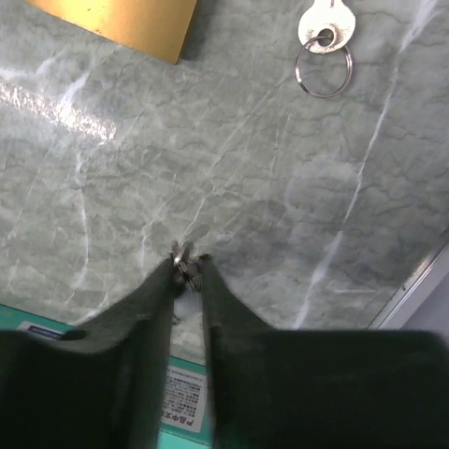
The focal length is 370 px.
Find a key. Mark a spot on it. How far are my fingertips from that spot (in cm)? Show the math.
Where the fingertips would meet: pixel (186, 268), depth ≈ 14.9 cm
Key: pixel (333, 16), depth ≈ 13.4 cm
Forward = object depth − fingertip depth = 13.4 − 14.9 = -1.5 cm
Right of the fingertips ≈ 5.4 cm
Down from the fingertips ≈ -9.4 cm
Distance = √(forward² + right² + down²) = √((-1.5)² + 5.4² + (-9.4)²) = 10.9 cm
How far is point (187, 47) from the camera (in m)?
0.149
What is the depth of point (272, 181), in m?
0.168
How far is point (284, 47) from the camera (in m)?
0.143
